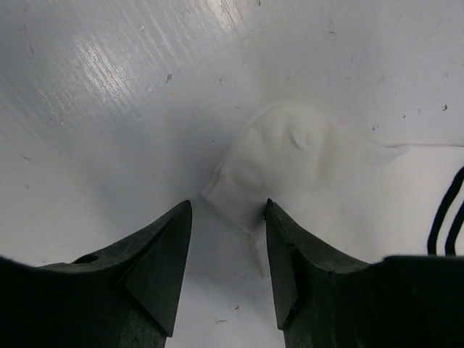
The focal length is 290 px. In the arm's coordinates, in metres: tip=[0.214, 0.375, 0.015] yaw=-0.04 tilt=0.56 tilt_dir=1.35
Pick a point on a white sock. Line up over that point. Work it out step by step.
White sock: pixel (365, 196)
Going straight down, the gripper lands at: (227, 204)
Error right in the picture ≈ 0.079 m
Error up in the picture ≈ 0.000 m
Picture right, in the arm's axes = (cos(yaw), sin(yaw)) = (cos(-0.04), sin(-0.04)) = (0.999, -0.040)
Picture up, in the arm's axes = (-sin(yaw), cos(yaw)) = (0.040, 0.999)
Move = error right × picture right + error up × picture up = 0.079 × (0.999, -0.040) + 0.000 × (0.040, 0.999) = (0.079, -0.003) m
Goal = tip + move = (0.214, 0.375) + (0.079, -0.003) = (0.293, 0.372) m
Length of the move = √(0.079² + (-0.003)²) = 0.079 m
Lined up before the move (within 0.02 m)? 0.079 ≥ 0.02, so no
